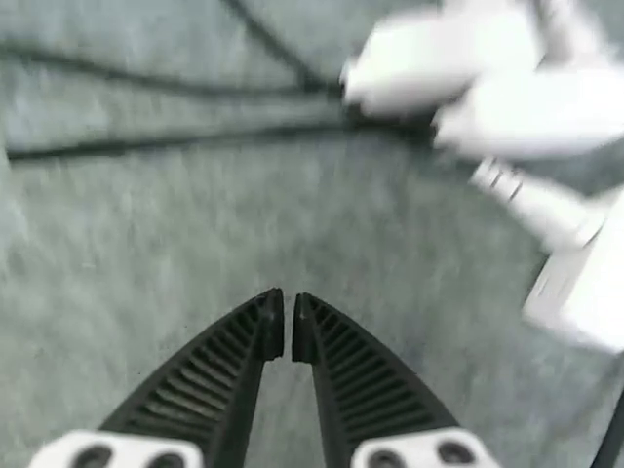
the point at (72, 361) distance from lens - 138 mm
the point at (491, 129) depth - 125 mm
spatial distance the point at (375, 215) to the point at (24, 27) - 129 mm
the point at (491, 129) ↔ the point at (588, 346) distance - 83 mm
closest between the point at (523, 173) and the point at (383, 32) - the point at (383, 32)
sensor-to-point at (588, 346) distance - 149 mm
